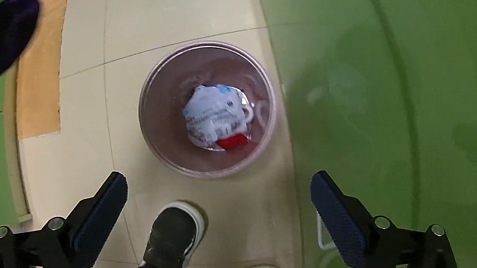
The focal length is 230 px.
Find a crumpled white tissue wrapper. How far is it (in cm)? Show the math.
Location: (215, 117)
Edges: (186, 123), (241, 102)
Span in the image = √((241 - 186)² + (123 - 102)²) = 59 px
Real span ≈ 12.0 cm
Distance from the camera = focal length × real span / span in the image = 230 × 12.0 / 59 = 46.8 cm
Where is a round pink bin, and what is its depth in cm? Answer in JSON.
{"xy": [158, 136], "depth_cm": 37.2}
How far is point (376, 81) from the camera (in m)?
0.13
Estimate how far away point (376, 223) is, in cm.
6.4
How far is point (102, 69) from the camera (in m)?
0.58
